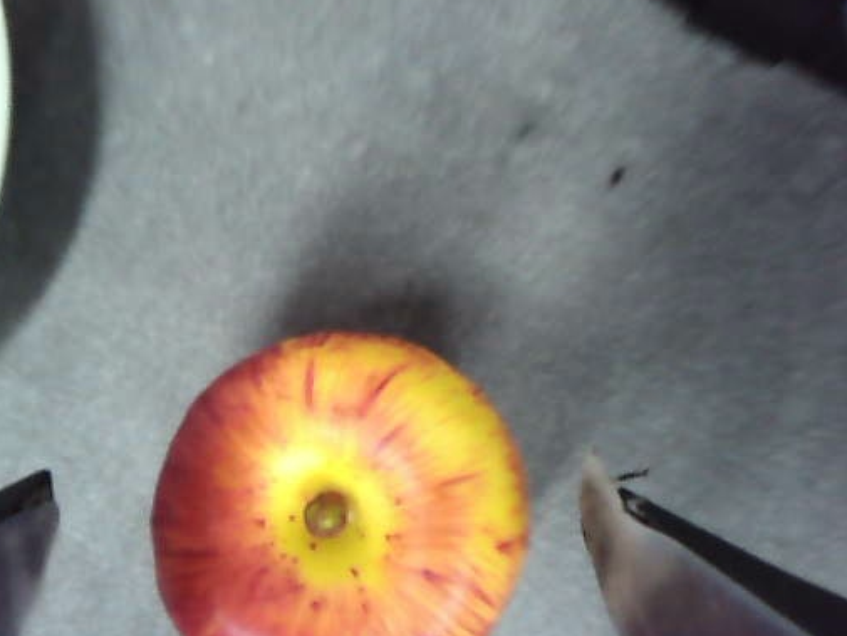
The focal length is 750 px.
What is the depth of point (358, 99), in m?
0.19
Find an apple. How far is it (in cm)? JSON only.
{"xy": [341, 512], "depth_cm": 13.1}
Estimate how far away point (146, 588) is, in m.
0.20
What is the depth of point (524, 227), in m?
0.19
